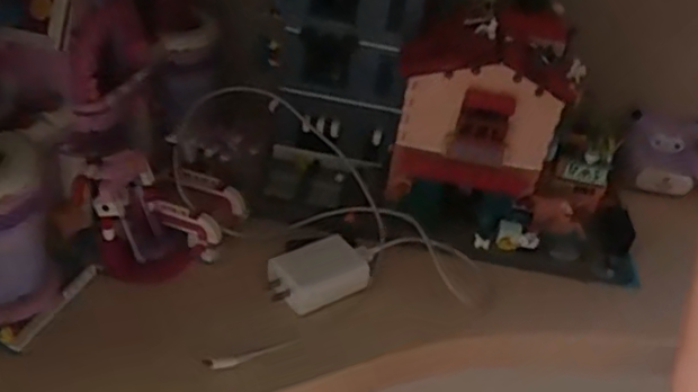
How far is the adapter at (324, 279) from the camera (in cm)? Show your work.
Endpoints: (274, 291), (365, 256)
Actual size: about 7.1 cm
Size in the image = sqrt((365 - 274)^2 + (291 - 256)^2) = 97 px
Focal length: about 740 px
Depth = focal length * actual size / size in the image = 740 * 7.1 / 97 = 54.2 cm
